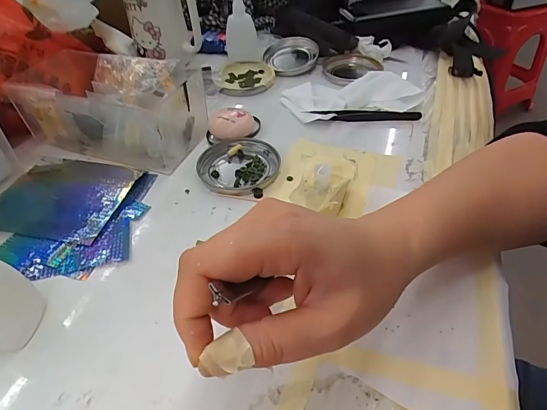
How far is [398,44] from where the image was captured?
567 mm

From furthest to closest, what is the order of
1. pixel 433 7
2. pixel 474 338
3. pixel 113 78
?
pixel 433 7, pixel 113 78, pixel 474 338

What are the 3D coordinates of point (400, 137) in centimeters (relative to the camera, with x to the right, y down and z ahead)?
(13.5, -7.2, 40.2)

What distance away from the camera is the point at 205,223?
0.323 metres

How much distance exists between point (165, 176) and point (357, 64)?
1.067 ft

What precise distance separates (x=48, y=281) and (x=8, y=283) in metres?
0.038

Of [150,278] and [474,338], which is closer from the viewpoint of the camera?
[474,338]

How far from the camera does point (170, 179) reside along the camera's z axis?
0.366 meters

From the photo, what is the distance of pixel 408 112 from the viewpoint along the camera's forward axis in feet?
1.365

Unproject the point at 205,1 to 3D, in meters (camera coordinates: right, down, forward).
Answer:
(-0.115, -0.346, 0.640)

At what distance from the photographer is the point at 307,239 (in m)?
0.157

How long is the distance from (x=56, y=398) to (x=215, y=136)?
0.265m

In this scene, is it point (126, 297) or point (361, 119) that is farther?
point (361, 119)

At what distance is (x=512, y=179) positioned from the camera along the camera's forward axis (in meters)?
0.269

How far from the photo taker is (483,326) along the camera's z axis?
0.246 metres

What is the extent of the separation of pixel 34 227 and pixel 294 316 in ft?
0.866

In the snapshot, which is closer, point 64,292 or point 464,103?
point 64,292

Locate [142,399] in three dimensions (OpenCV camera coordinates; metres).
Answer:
(-0.077, 0.114, 0.221)

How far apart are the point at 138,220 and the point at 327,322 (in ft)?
0.727

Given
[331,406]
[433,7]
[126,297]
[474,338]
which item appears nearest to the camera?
[331,406]

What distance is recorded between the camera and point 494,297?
0.852ft

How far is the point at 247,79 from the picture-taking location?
19.79 inches

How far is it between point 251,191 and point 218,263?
0.641 ft
